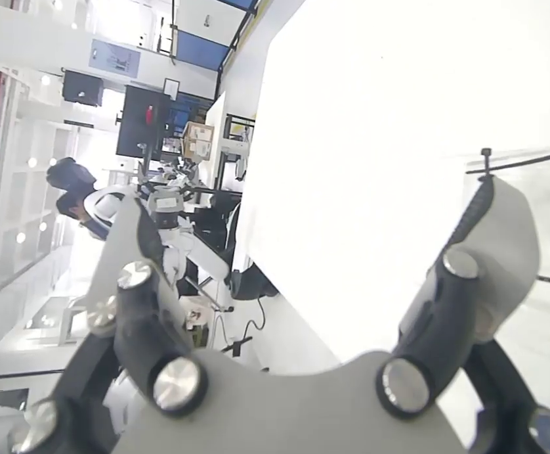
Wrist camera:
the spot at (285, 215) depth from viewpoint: 0.6 meters.
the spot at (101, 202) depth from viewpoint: 1.7 meters.
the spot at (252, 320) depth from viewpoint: 2.8 meters.
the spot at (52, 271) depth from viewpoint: 5.8 meters.
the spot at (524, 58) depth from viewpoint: 0.2 meters.
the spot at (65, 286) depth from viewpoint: 5.9 meters.
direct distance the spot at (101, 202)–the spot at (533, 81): 1.9 meters.
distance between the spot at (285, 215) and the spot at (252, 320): 2.4 meters.
